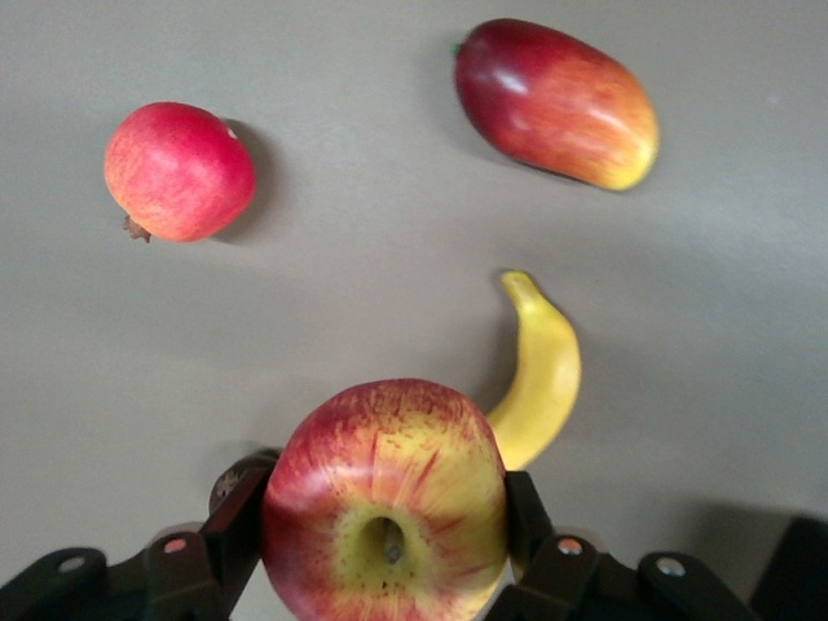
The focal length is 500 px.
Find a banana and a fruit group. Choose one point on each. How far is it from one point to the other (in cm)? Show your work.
Banana: pixel (531, 414), depth ≈ 31.1 cm
Fruit group: pixel (179, 171), depth ≈ 26.4 cm
Offset across the image ≈ 24.0 cm
Depth offset = 31.1 − 26.4 = 4.7 cm
Straight-line distance = √(offset across the image² + depth offset²) = √(24.0² + 4.7²) = 24.5 cm
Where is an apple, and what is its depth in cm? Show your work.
Location: (383, 505)
Opposite edges: (263, 500), (505, 500)
Span in the image = 505 − 263 = 242 px
True span ≈ 6.4 cm
Distance = focal length × true span / span in the image = 500 × 6.4 / 242 = 13.2 cm
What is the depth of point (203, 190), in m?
0.27
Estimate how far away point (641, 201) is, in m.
0.31
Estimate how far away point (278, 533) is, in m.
0.13
